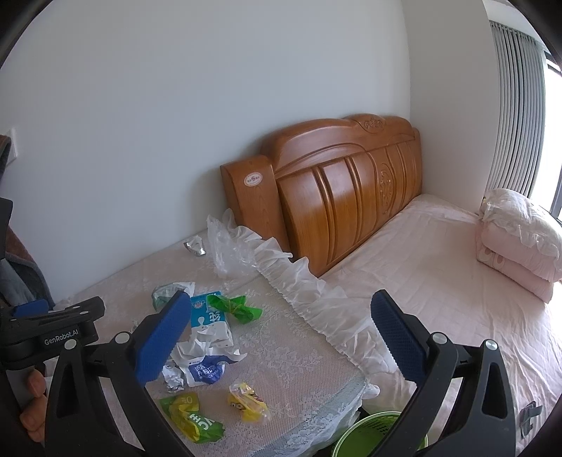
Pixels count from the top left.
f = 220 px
[INFO] range to the point at (360, 343): 31 cm
[INFO] the point at (254, 259) ↔ the point at (194, 356) distance: 26 cm
[INFO] closer to viewer the point at (254, 259) vs the point at (365, 387): the point at (365, 387)
[INFO] more remote of the point at (194, 356) and the point at (377, 136): the point at (377, 136)
[INFO] depth reading for the point at (378, 374): 27 cm
